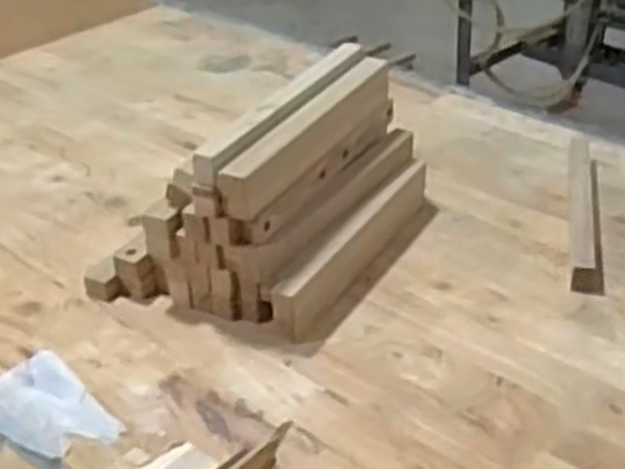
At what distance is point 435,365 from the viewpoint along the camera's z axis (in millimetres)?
889

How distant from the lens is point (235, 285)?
93.6 centimetres

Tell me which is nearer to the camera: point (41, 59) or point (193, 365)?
point (193, 365)

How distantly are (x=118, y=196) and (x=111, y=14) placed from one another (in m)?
0.641

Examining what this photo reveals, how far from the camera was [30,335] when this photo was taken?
3.103 ft

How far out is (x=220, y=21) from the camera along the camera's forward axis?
1766 mm

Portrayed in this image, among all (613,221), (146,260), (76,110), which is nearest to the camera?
(146,260)

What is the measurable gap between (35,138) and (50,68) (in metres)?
0.237

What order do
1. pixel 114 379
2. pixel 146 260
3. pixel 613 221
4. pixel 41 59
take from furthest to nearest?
pixel 41 59 > pixel 613 221 > pixel 146 260 > pixel 114 379

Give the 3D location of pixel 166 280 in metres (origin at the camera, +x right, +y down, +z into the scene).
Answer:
(-0.155, 0.050, 0.990)

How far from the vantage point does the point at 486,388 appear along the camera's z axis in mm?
860

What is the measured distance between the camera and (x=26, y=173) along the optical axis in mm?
1244

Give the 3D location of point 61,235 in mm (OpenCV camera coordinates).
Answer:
(-299, 2, 1114)

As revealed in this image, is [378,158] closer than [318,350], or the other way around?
[318,350]

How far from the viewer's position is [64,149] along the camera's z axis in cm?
130.7

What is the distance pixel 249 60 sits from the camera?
5.169ft

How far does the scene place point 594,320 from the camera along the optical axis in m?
0.936

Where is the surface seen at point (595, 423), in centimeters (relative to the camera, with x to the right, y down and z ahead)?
(25.4, 17.0, 81.5)

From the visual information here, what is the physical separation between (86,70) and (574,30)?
1670 mm

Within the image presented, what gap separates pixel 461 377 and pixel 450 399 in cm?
3.2

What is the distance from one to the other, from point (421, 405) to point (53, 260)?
47.4 centimetres

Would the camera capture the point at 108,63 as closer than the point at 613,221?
No

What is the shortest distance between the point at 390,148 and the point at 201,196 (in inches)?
11.38
